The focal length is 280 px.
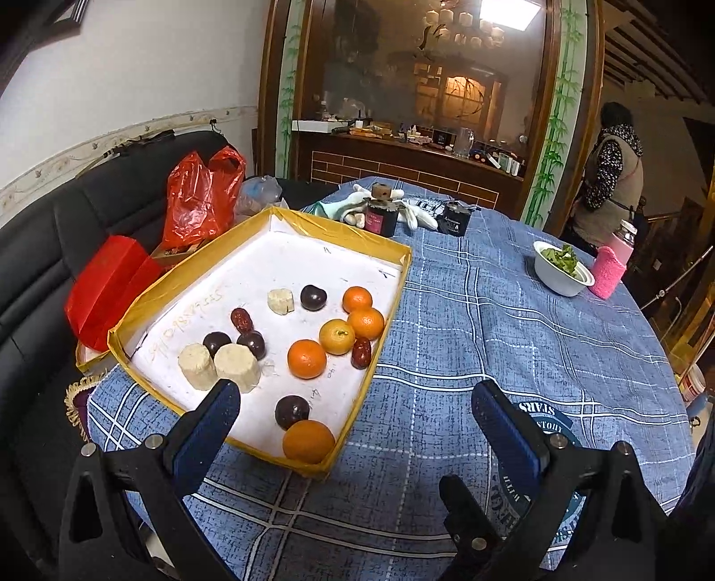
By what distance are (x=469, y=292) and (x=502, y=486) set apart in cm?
27.6

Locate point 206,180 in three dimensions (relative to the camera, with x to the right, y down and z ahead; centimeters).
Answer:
(-48.0, -38.3, 72.8)

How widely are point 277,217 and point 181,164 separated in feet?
2.08

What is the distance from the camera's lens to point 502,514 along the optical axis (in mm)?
146

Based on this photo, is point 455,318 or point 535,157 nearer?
point 455,318

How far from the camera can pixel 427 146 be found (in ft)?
3.88

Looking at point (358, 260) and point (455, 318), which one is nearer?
point (455, 318)

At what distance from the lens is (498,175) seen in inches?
42.11

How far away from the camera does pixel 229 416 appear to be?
0.09m

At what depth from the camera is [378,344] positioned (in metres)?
0.25

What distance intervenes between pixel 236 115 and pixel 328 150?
28.75 inches

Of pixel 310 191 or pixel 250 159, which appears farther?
pixel 250 159

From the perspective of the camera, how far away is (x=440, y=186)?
1.19 metres

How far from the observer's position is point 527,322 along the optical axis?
0.34 metres

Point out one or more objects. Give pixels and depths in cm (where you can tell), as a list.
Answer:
- black box (456, 221): 52.2 cm
- small dark jar (380, 215): 45.6 cm
- pink bottle (612, 264)
- person (612, 179)
- yellow-rimmed tray (393, 295)

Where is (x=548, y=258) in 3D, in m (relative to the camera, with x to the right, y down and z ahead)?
(0.364, -0.080, 0.426)

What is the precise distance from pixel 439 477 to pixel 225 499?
0.16 meters

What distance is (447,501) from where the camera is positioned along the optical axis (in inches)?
4.09
